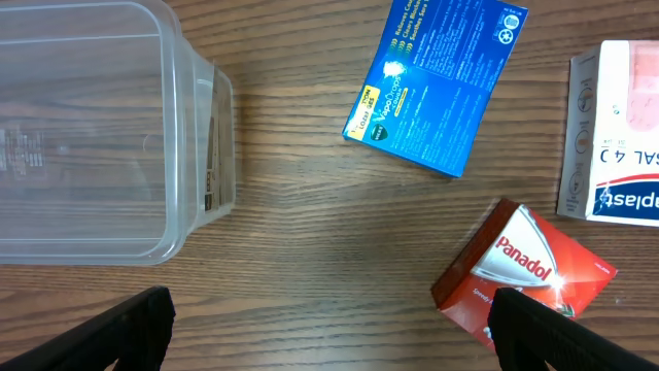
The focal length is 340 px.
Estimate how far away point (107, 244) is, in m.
0.28
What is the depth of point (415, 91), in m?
0.21
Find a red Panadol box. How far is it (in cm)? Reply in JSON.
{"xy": [525, 273], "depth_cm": 20.9}
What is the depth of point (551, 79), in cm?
23.0
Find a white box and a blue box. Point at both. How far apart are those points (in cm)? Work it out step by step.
White box: at (618, 134), depth ≈ 19.2 cm
Blue box: at (432, 83), depth ≈ 21.1 cm
Difference across the image ≈ 10.8 cm
Depth difference = 21.1 − 19.2 = 1.9 cm
Total distance = √(difference across the image² + depth difference²) = √(10.8² + 1.9²) = 11.0 cm
